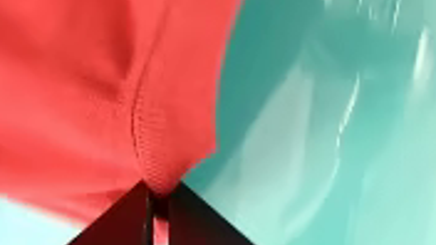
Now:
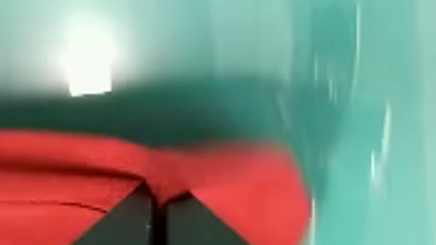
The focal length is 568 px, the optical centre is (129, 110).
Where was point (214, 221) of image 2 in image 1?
on the gripper
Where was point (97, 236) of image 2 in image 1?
on the gripper
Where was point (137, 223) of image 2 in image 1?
on the gripper
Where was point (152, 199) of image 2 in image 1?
on the gripper
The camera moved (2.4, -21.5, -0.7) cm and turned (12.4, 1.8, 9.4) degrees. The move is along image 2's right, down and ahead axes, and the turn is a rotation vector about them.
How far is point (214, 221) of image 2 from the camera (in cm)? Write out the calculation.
In image 1: it moves with the camera, so can't triangulate
Depth by eye ≈ 13.2 cm
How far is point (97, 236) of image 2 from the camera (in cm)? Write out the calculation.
In image 1: it moves with the camera, so can't triangulate
Depth by eye ≈ 12.5 cm
